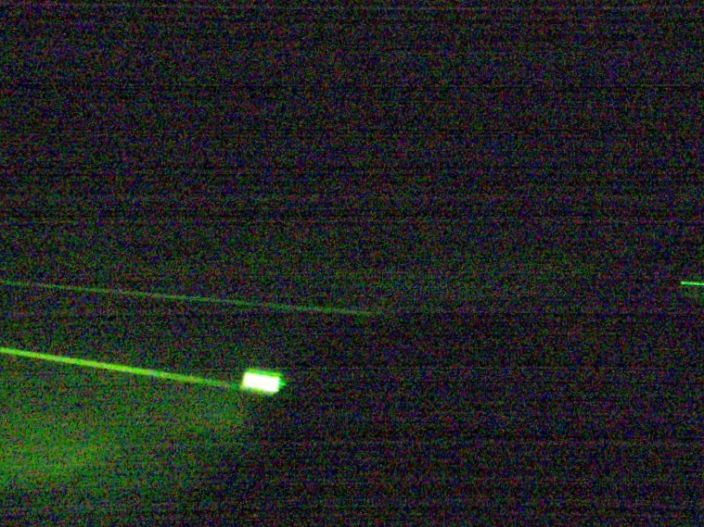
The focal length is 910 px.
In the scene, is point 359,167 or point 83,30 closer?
point 359,167

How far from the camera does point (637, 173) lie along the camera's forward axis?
1720cm

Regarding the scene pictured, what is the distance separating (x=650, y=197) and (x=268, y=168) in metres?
10.5

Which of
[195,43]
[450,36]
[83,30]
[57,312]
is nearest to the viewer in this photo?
[57,312]

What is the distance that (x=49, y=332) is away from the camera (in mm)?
10644

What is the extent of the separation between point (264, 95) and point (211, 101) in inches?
63.4

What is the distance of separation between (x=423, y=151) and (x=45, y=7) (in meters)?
33.9

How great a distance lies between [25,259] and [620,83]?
1343 centimetres

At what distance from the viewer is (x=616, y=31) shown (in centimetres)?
1879

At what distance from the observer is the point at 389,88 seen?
24.9 metres

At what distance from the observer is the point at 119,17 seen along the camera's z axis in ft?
102

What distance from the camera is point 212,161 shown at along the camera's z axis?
81.5 ft

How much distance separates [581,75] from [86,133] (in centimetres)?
1800

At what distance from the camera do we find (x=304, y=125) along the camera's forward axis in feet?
77.4

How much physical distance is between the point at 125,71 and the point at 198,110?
14.0ft

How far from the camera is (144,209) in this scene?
2457 cm

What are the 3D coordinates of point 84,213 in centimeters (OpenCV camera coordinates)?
(-683, -130, 2461)

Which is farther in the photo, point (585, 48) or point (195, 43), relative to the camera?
point (195, 43)

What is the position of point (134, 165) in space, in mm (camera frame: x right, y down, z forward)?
(-6095, -2731, 26780)

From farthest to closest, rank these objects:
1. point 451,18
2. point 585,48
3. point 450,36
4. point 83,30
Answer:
point 83,30 > point 451,18 > point 450,36 > point 585,48

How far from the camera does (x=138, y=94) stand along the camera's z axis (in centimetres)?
3124

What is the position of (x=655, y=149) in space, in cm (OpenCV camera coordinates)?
(593, -213, 1714)

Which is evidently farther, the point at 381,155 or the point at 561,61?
the point at 381,155
